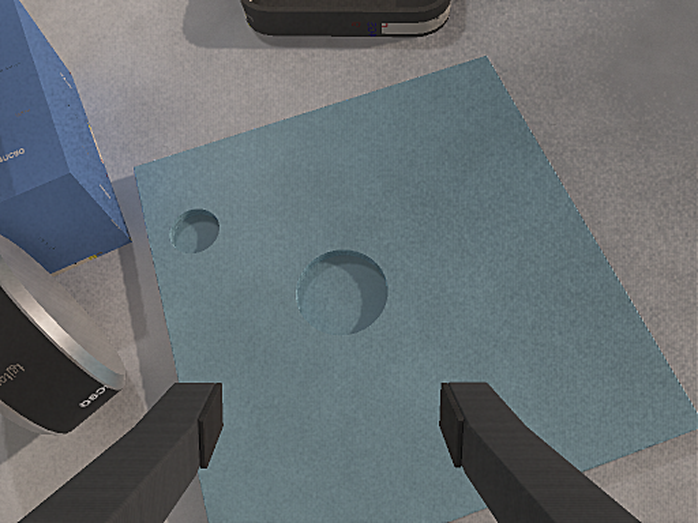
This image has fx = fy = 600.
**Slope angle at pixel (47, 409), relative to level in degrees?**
73°

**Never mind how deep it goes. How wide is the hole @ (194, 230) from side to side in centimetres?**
2.5 centimetres

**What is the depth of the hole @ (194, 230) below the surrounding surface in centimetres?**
0.6 centimetres

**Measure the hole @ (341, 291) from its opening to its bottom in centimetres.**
0.6 centimetres

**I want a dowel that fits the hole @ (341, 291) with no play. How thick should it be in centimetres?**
4.3 centimetres

